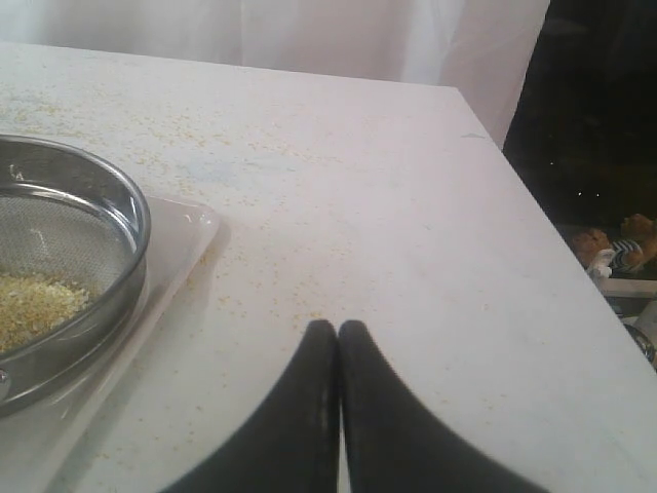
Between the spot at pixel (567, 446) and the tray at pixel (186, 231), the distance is 28.9 cm.
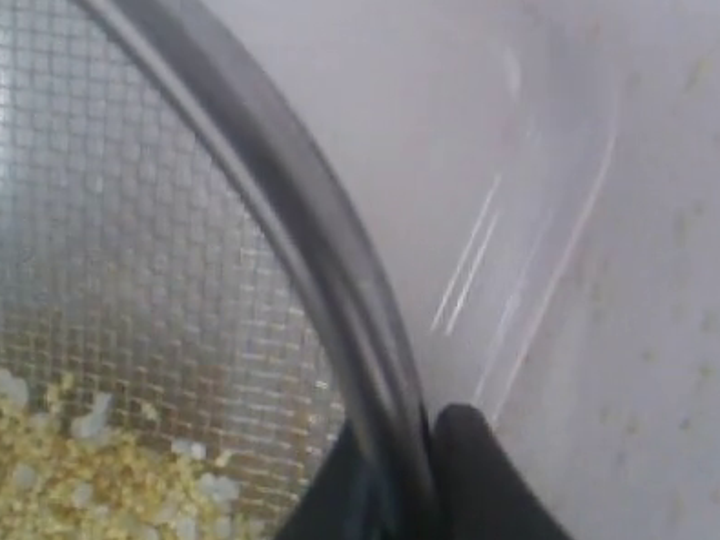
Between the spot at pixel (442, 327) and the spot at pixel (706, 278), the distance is 5.1 cm.
